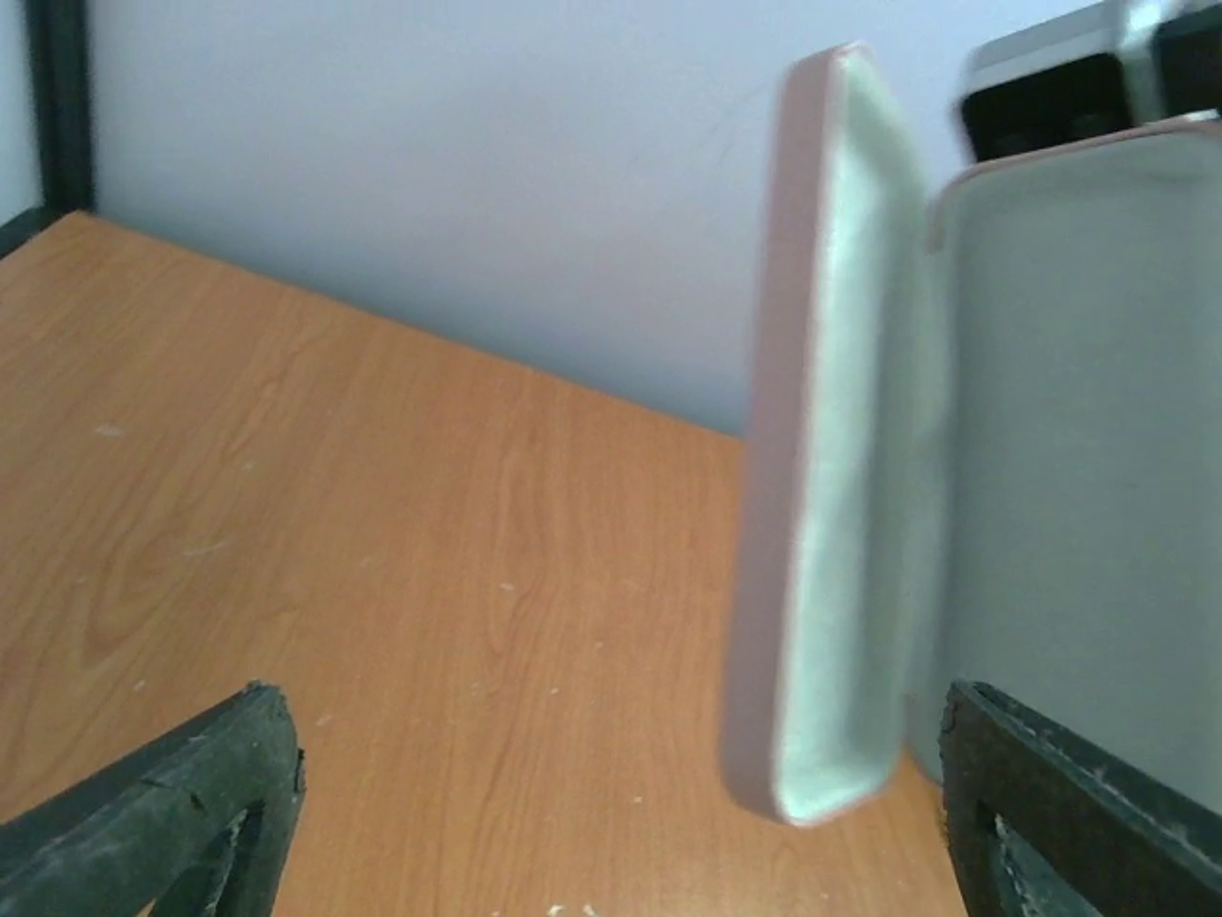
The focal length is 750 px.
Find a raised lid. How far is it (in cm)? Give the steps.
Location: (831, 440)
Endpoints: (805, 826), (861, 50)
Size in the image = √((861 − 805)² + (826 − 50)²) = 778 px
Physical size ≈ 15.9 cm
Distance = focal length × physical size ÷ size in the image = 750 × 15.9 ÷ 778 = 15.3 cm
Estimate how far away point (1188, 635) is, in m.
0.15
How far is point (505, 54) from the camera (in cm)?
54.8
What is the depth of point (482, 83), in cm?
56.0
